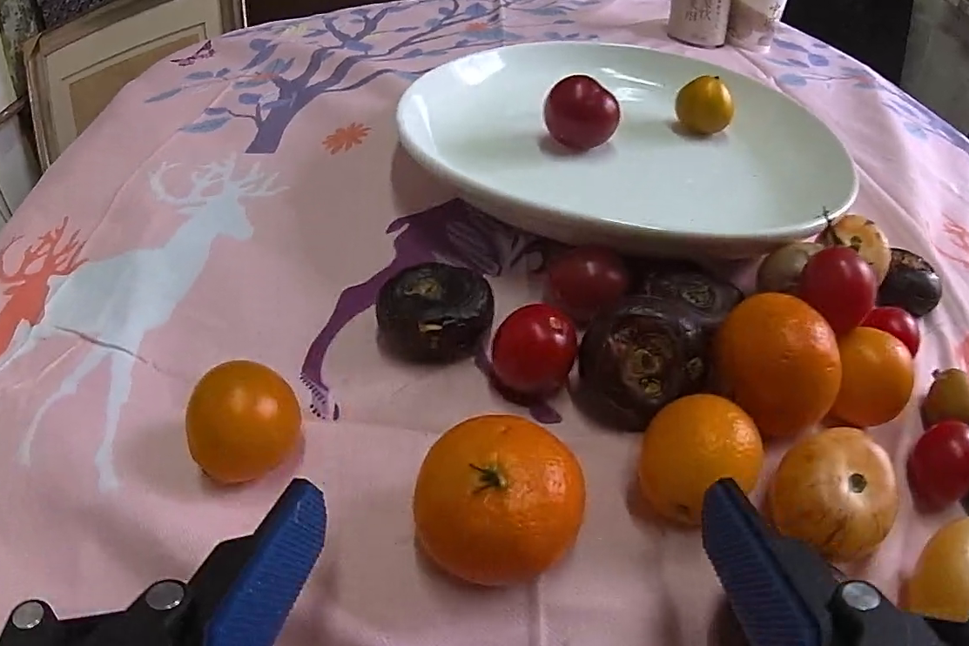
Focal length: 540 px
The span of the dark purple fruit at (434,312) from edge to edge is 4.1 cm.
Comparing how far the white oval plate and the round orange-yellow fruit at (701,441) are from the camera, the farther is the white oval plate.
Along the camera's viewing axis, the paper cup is 44.0 cm out.
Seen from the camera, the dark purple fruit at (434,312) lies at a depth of 18.0 cm.
